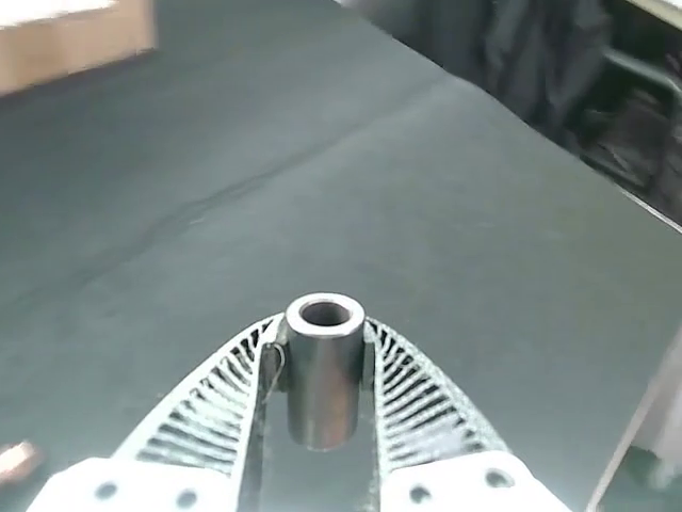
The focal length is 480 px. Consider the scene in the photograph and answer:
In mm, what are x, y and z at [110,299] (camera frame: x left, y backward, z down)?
(141, -303, 31)

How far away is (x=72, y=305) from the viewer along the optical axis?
296mm

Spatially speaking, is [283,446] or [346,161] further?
[346,161]

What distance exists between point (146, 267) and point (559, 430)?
0.281 meters

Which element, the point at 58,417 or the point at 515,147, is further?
the point at 515,147

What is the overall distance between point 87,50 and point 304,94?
0.645 ft

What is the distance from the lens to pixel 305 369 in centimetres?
11.9

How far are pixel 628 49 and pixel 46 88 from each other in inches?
47.40

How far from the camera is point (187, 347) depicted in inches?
11.49

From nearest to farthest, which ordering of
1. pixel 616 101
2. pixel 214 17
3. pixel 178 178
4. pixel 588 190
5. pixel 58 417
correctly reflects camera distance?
1. pixel 58 417
2. pixel 178 178
3. pixel 588 190
4. pixel 214 17
5. pixel 616 101

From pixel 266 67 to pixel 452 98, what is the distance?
19.1 centimetres

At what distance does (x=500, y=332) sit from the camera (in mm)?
334

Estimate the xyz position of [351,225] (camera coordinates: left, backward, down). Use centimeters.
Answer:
(-1.2, -37.3, -1.8)

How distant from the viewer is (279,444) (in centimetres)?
26.6

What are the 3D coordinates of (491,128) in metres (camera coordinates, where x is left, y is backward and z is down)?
(-0.153, -0.477, -0.118)

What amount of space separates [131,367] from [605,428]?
289mm

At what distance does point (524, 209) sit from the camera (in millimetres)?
414

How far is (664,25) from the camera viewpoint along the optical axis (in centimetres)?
107.1

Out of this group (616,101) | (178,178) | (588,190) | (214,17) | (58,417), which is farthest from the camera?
(616,101)

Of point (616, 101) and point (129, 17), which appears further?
point (616, 101)

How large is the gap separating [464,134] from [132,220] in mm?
306

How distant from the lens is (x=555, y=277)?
372 millimetres

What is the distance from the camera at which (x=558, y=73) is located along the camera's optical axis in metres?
1.014
